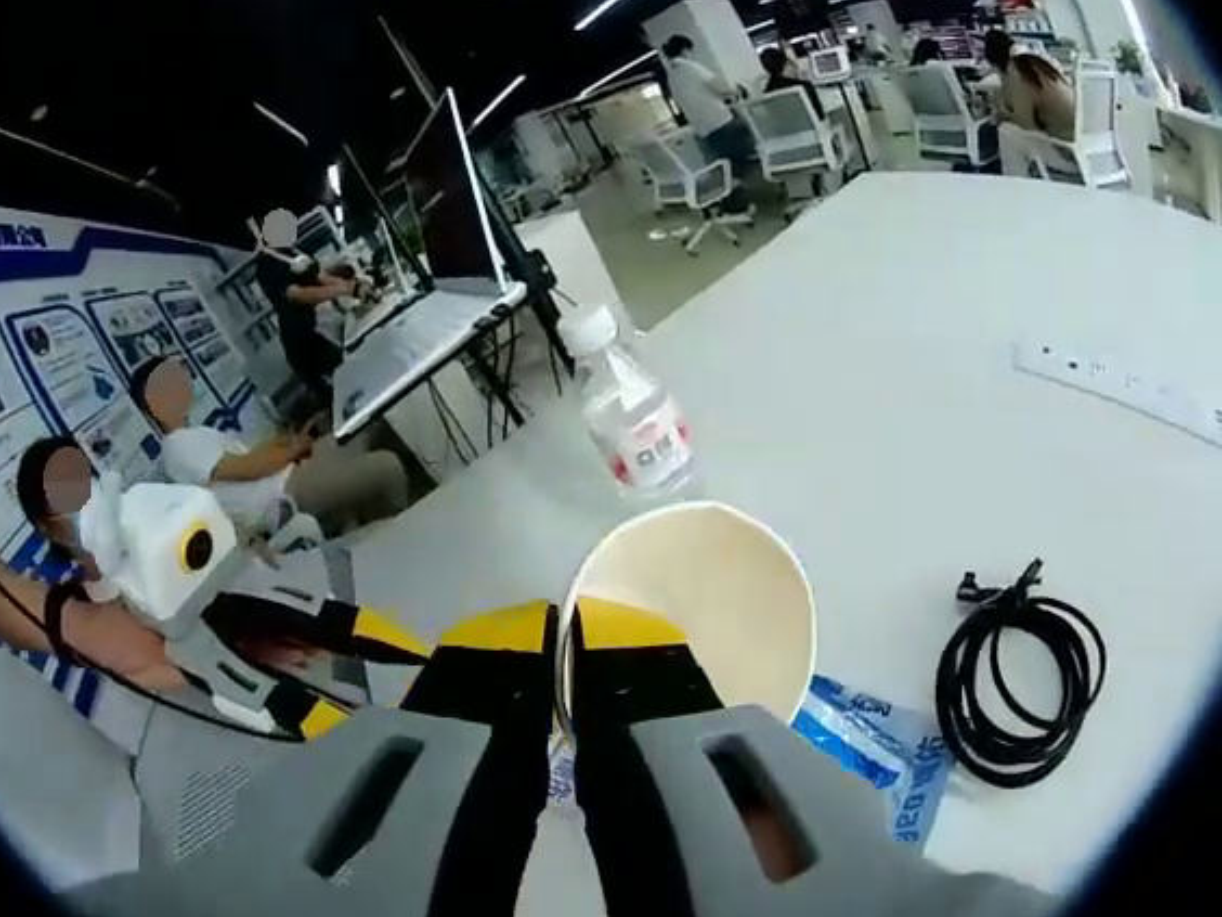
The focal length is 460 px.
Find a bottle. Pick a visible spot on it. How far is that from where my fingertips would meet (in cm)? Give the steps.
Where the fingertips would meet: at (587, 582), depth ~ 12.8 cm
Bottle: at (638, 423), depth ~ 25.9 cm
Forward = object depth - fingertip depth = 25.9 - 12.8 = 13.1 cm
Right of the fingertips ~ 3.9 cm
Down from the fingertips ~ -3.9 cm
Distance = sqrt(forward**2 + right**2 + down**2) = sqrt(13.1**2 + 3.9**2 + (-3.9)**2) = 14.2 cm
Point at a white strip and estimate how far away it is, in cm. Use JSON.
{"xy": [516, 83], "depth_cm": 435.9}
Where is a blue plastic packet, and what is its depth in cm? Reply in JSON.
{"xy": [848, 733], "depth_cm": 13.2}
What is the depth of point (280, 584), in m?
0.216
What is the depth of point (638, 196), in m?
4.226
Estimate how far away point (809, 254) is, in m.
0.570
